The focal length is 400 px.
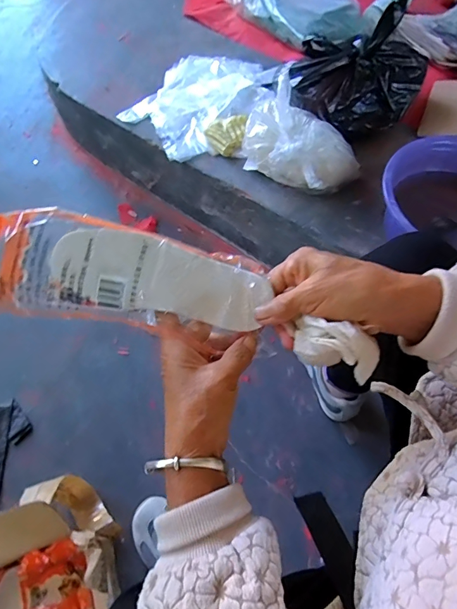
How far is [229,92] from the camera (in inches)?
35.01

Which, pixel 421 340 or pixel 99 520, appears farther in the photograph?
pixel 99 520

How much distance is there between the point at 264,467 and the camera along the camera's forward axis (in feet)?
2.35

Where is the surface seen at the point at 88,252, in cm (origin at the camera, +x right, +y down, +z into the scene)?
(-10.9, -4.0, 30.8)

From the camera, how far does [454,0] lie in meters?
1.13

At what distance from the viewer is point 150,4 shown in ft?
3.63

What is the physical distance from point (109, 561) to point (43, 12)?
1658 mm

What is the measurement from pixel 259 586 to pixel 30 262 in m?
0.27

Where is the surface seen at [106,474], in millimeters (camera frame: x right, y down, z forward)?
(-228, 317, 742)

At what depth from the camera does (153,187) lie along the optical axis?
0.98m

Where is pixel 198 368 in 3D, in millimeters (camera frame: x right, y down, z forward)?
(-23, 49, 301)

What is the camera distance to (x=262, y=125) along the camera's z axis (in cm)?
73.0

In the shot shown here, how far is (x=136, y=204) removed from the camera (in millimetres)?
1062

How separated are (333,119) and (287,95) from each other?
139mm

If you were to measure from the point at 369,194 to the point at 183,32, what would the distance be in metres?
0.69

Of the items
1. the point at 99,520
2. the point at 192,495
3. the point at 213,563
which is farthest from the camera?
the point at 99,520

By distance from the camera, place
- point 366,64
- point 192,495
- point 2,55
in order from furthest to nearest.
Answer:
point 2,55 > point 366,64 > point 192,495

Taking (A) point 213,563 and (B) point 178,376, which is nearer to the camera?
(A) point 213,563

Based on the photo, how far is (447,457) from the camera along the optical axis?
28.0 cm

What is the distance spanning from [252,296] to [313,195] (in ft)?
1.74

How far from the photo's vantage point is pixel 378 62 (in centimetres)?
79.4

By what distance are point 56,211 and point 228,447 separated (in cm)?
55.8

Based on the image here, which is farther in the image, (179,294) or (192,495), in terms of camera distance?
(179,294)
